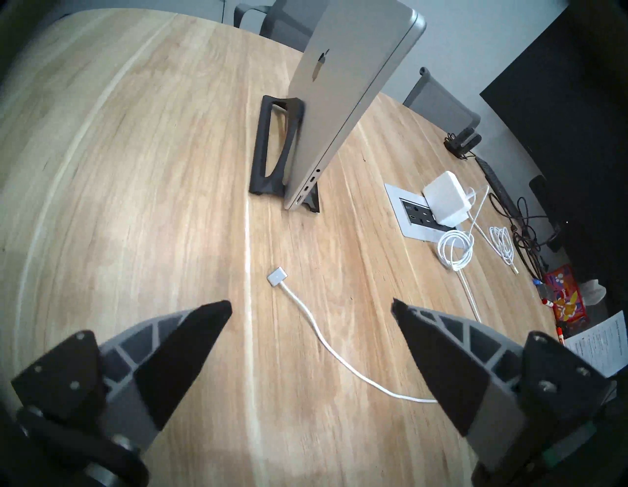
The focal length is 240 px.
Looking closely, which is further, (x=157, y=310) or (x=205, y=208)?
(x=205, y=208)

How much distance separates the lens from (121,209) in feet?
0.67

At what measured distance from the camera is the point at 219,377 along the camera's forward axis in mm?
182

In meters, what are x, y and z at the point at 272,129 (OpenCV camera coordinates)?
(-0.063, -0.179, 0.372)

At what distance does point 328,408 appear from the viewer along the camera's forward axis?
8.28 inches

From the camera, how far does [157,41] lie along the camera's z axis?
35.1cm

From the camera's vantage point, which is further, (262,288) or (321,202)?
(321,202)

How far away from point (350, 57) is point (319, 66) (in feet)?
0.35

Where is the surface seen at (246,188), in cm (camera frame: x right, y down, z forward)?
(-8.0, -6.6, 28.9)

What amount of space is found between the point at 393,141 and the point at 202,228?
540 mm

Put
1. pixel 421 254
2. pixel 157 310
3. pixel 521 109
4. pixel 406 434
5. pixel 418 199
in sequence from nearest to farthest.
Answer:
pixel 157 310, pixel 406 434, pixel 421 254, pixel 418 199, pixel 521 109

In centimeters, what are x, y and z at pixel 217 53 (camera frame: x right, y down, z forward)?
(-18.6, -37.2, 41.5)

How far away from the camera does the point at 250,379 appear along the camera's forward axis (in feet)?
0.63

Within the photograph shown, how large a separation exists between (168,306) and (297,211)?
0.18 m

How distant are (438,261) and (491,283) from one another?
0.20m

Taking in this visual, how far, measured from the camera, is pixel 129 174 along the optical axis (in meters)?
0.22

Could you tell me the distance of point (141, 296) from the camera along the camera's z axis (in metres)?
0.18

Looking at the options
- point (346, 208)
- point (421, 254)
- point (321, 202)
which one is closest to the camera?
point (321, 202)

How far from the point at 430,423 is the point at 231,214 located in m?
0.34

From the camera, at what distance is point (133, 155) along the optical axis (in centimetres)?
23.4

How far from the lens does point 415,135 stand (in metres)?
0.72

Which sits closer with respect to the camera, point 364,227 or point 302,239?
point 302,239

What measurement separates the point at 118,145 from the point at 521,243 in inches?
46.36
